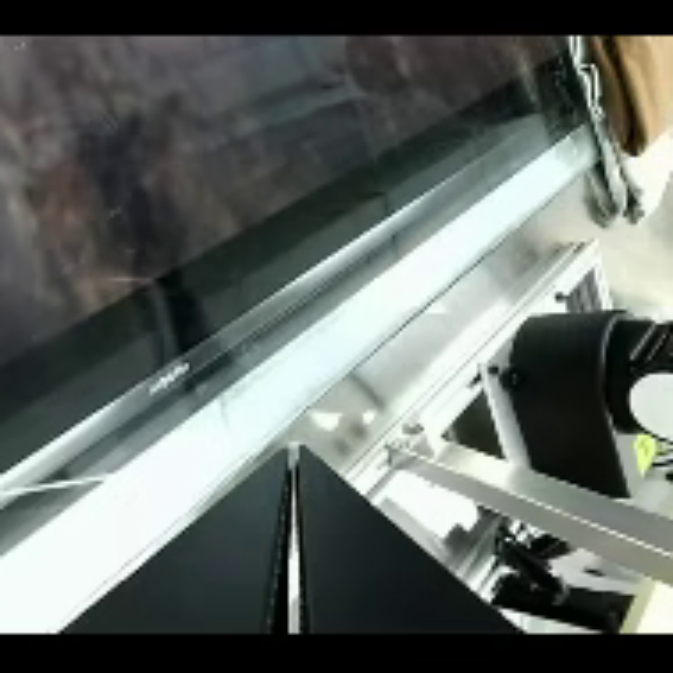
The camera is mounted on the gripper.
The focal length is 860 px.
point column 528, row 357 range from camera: 65 centimeters
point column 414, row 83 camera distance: 61 centimeters
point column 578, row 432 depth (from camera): 63 centimeters
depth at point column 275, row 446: 48 centimeters
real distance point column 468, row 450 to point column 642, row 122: 45 centimeters
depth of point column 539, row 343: 65 centimeters
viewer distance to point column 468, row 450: 50 centimeters
